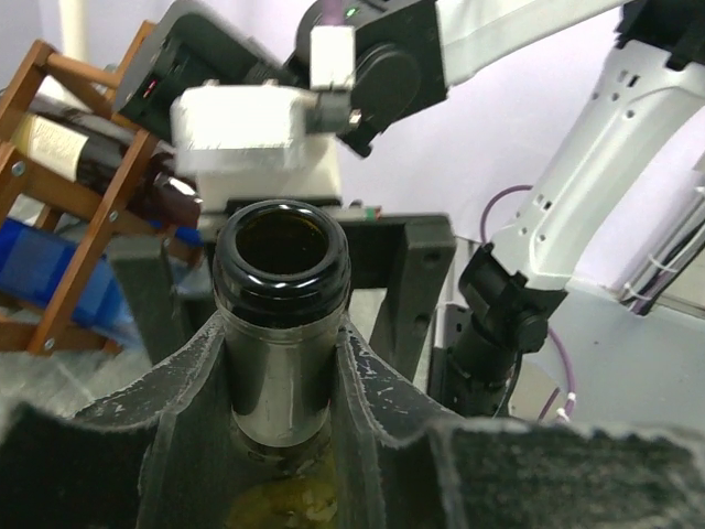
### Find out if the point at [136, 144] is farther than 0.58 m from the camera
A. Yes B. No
B. No

